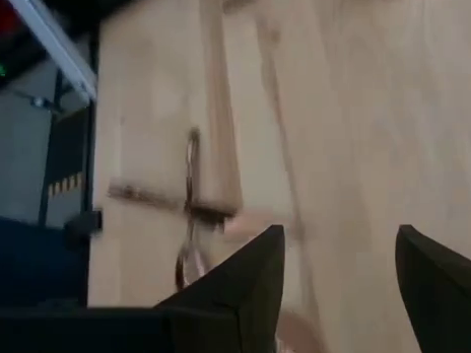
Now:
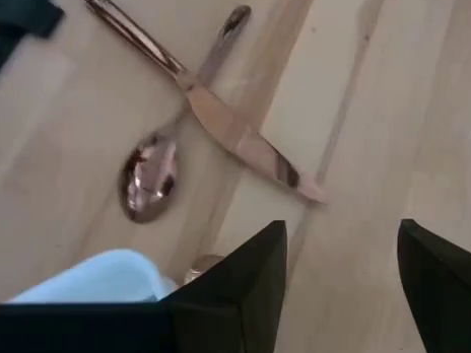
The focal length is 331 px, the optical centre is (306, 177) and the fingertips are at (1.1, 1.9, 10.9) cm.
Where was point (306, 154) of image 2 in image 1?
[279, 203]
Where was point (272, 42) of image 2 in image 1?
[220, 139]
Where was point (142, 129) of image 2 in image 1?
[174, 252]
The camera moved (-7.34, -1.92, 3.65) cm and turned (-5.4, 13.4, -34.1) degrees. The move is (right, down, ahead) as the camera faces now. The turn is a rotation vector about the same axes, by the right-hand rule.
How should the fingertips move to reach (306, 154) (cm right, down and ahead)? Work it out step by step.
In image 1: (279, 203)
Lens distortion: small
With the camera's turn undone = (279, 203) rotated by (5.4, -13.4, 34.1) degrees = (201, 130)
Shift in x = 201 − 306 = -105 px
Pixels from centre = 201 − 306 = -105 px
Depth = (focal length × move right − pixels from centre × move ahead) ÷ shift = (331 × (-7.34) − (-105) × 3.65) ÷ (-105) = (-2429.54 − (-383.25)) ÷ (-105) = -2046.29 ÷ (-105) = 19.5 cm
Right of the camera = (x − centre x) × depth ÷ focal length = (306 − 306) × 19.5 ÷ 331 = 0.0 cm
Down from the camera = (y − centre y) × depth ÷ focal length = (154 − 177) × 19.5 ÷ 331 = -1.4 cm
From the fingertips = (right, down, depth) − fingertips = (0.0, -1.4, 19.5) − (1.1, 1.9, 10.9) = (-1.1, -3.3, 8.6) cm
If I closed now, would that point be between the fingertips? no
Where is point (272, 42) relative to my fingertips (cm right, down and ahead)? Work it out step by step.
In image 1: (220, 139)
Lens distortion: small
With the camera's turn undone = (220, 139) rotated by (5.4, -13.4, 34.1) degrees = (183, 34)
Shift in x = 183 − 272 = -89 px
Pixels from centre = 183 − 306 = -123 px
Depth = (focal length × move right − pixels from centre × move ahead) ÷ shift = (331 × (-7.34) − (-123) × 3.65) ÷ (-89) = (-2429.54 − (-448.95)) ÷ (-89) = -1980.59 ÷ (-89) = 22.3 cm
Right of the camera = (x − centre x) × depth ÷ focal length = (272 − 306) × 22.3 ÷ 331 = -2.3 cm
Down from the camera = (y − centre y) × depth ÷ focal length = (42 − 177) × 22.3 ÷ 331 = -9.1 cm
From the fingertips = (right, down, depth) − fingertips = (-2.3, -9.1, 22.3) − (1.1, 1.9, 10.9) = (-3.4, -11.0, 11.4) cm
If I closed now, would that point be between the fingertips? no
